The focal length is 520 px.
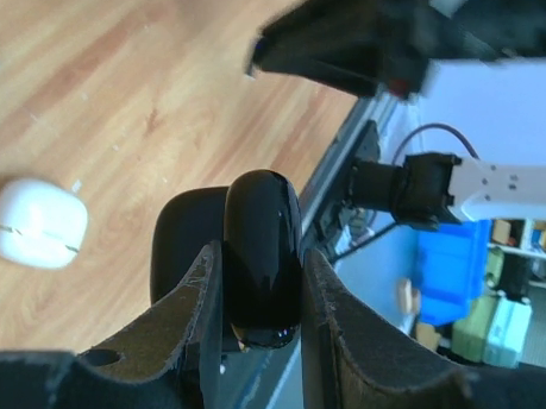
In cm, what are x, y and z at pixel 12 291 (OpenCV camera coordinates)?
(-14.5, 4.9, 28.5)

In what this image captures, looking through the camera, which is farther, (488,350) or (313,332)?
(488,350)

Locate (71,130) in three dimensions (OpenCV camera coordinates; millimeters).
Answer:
(-120, -44, 304)

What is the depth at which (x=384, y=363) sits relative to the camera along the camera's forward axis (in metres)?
0.073

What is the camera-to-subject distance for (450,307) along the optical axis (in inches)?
40.51

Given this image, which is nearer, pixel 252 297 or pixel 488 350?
pixel 252 297

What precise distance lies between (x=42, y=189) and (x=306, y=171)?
0.349 m

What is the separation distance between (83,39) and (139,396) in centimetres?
29.6

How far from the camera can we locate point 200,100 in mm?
401

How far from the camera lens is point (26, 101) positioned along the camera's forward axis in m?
0.276

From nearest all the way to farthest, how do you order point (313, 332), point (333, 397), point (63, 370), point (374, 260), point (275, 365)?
1. point (63, 370)
2. point (333, 397)
3. point (313, 332)
4. point (275, 365)
5. point (374, 260)

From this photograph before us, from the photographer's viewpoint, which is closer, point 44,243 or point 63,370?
point 63,370

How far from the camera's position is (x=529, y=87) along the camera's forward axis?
809 mm

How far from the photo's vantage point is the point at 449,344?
4251 millimetres

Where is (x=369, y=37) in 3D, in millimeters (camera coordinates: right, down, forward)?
(50, -87, 267)

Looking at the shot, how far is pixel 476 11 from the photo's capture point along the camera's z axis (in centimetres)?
25.0

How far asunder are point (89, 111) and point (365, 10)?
17.2cm

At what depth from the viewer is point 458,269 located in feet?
3.303

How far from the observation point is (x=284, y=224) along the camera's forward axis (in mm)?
144

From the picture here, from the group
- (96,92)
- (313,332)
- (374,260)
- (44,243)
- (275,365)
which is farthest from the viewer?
(374,260)

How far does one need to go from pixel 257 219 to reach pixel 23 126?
7.58 inches

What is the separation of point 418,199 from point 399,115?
0.880 ft

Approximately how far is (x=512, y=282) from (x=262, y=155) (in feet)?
14.132
